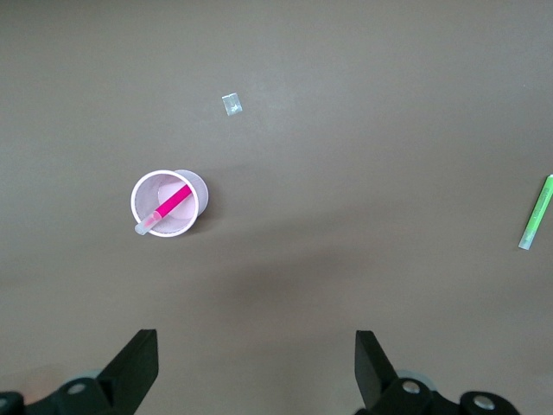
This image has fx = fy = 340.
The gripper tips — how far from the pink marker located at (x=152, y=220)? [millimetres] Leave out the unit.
327

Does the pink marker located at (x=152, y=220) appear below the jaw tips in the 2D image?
no

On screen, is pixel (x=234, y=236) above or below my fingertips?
above

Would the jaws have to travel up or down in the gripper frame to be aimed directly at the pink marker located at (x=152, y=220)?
up

